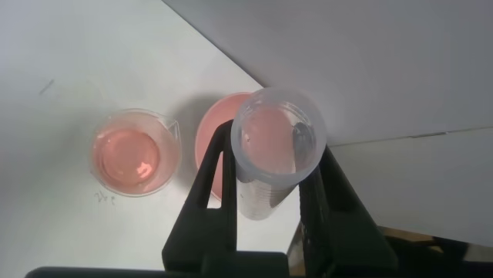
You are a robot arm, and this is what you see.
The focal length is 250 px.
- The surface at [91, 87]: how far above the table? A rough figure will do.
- Roughly 0 mm.
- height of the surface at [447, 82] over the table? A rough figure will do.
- Roughly 222 mm.
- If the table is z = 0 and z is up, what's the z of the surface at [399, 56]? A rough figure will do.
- Roughly 200 mm.
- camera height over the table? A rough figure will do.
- Roughly 346 mm.
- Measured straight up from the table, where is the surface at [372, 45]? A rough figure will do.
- Roughly 187 mm.
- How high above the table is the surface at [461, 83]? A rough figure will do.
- Roughly 231 mm.
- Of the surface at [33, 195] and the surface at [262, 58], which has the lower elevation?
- The surface at [33, 195].
